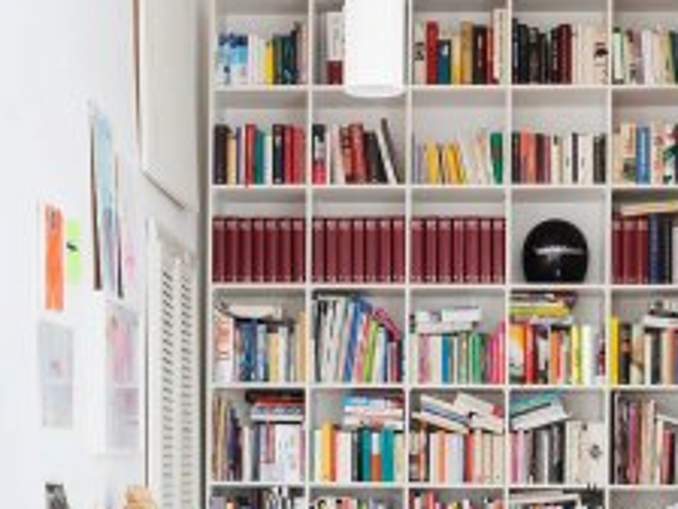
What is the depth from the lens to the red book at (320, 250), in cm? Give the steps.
Edge pixels: (319, 217), (319, 282)
True size across the view ≈ 25.5 cm
Size in the image = 282 − 217 = 65 px
Focal length ≈ 1770 px
Distance = focal length × true size ÷ size in the image = 1770 × 25.5 ÷ 65 = 694.4 cm
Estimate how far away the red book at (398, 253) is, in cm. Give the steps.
Edge pixels: (398, 217), (398, 282)
True size across the view ≈ 25.7 cm
Size in the image = 282 − 217 = 65 px
Distance = focal length × true size ÷ size in the image = 1770 × 25.7 ÷ 65 = 699.8 cm
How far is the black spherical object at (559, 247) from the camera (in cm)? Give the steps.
Edge pixels: (521, 252), (589, 252)
True size across the view ≈ 26.9 cm
Size in the image = 589 − 521 = 68 px
Distance = focal length × true size ÷ size in the image = 1770 × 26.9 ÷ 68 = 700.2 cm
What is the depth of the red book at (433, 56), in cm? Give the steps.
Edge pixels: (432, 21), (432, 84)
True size across the view ≈ 25.1 cm
Size in the image = 84 − 21 = 63 px
Distance = focal length × true size ÷ size in the image = 1770 × 25.1 ÷ 63 = 705.2 cm
